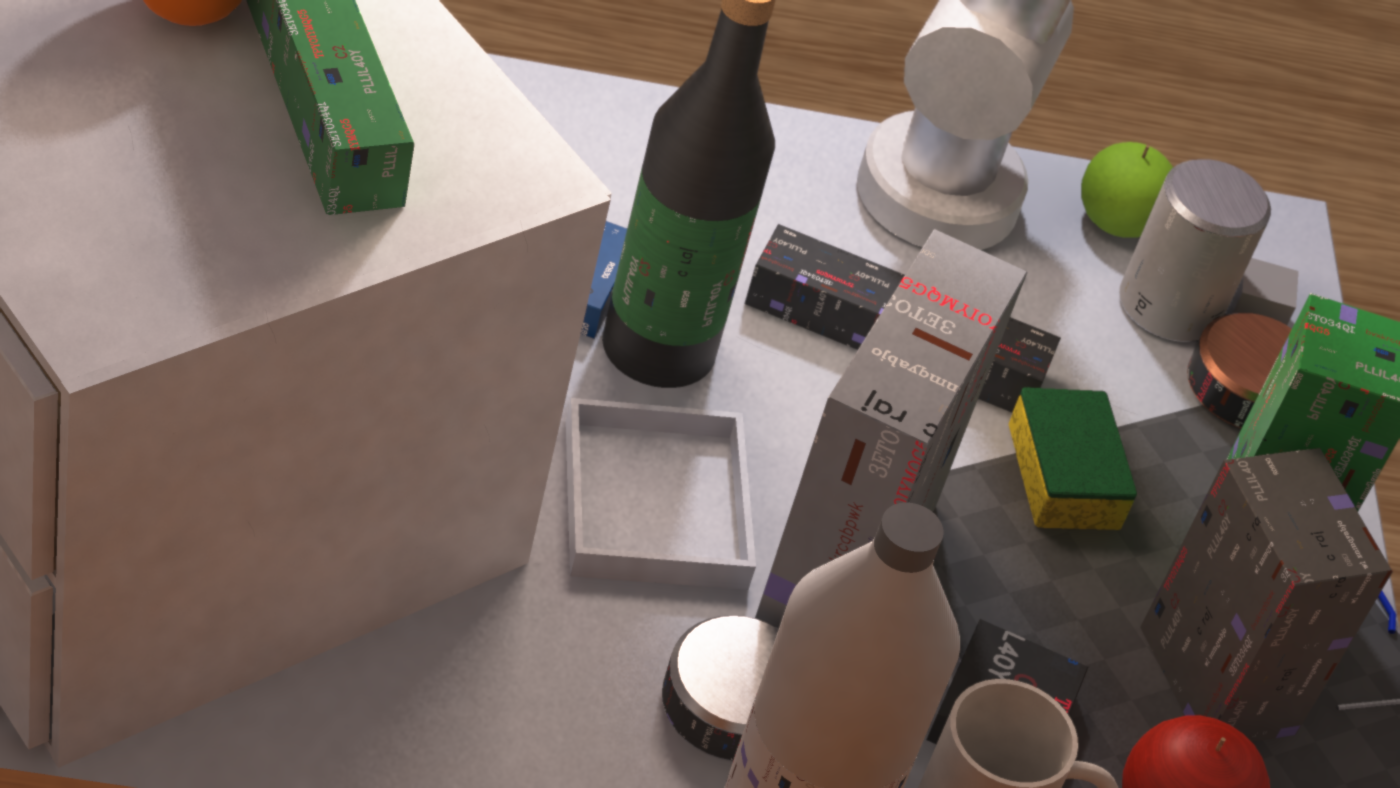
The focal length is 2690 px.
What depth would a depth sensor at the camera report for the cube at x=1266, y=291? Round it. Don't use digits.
one hundred eighty-five centimetres
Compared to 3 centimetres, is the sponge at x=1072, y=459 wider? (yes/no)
yes
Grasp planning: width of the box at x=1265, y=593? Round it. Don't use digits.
eleven centimetres
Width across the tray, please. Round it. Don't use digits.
eleven centimetres
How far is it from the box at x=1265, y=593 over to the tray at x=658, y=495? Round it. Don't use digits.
thirty-eight centimetres
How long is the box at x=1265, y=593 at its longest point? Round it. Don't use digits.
seventeen centimetres
